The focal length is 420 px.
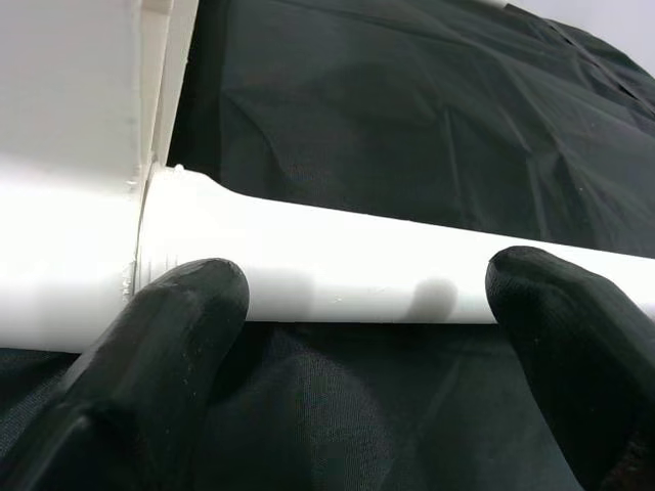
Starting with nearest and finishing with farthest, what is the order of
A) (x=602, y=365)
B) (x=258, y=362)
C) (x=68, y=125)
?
1. (x=602, y=365)
2. (x=68, y=125)
3. (x=258, y=362)

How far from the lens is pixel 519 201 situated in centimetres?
23.7

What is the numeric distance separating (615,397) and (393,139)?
0.186 metres

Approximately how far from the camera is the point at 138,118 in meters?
0.092

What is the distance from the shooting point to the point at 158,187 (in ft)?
0.340

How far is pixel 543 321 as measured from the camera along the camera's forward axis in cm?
7.7

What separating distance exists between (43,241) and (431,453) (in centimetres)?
12.1

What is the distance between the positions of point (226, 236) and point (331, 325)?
5.6cm

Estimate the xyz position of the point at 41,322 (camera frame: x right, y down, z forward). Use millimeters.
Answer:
(-66, 17, 94)

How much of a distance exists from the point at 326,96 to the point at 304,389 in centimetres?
16.3

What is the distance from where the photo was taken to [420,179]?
21.5 cm

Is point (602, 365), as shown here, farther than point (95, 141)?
No

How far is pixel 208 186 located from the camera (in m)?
0.115

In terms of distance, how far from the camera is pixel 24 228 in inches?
3.61

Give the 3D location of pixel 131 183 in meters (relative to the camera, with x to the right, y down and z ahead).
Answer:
(-0.048, -0.015, 0.101)

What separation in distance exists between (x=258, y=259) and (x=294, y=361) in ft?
0.136

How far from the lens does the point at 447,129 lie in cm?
25.6

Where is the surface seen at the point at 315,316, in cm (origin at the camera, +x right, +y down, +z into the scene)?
(-0.5, 2.1, 12.3)

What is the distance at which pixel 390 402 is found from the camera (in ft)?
0.445

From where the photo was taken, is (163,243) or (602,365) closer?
(602,365)

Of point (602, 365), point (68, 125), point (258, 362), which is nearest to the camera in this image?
point (602, 365)

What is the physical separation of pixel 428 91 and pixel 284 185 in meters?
0.151
